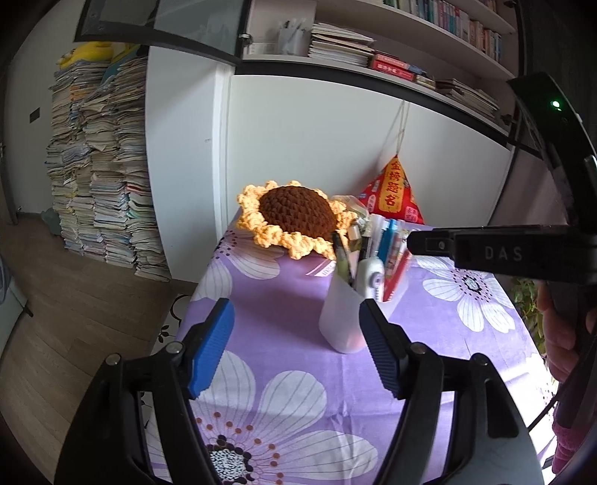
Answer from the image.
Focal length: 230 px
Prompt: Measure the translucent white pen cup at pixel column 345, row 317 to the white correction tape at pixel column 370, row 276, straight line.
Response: approx. 5.0 centimetres

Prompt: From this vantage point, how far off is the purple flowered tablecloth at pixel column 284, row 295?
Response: approx. 29.8 centimetres

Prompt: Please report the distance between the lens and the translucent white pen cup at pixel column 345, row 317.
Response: approx. 20.4 centimetres

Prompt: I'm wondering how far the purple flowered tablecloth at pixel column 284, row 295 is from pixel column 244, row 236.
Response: approx. 14.6 centimetres

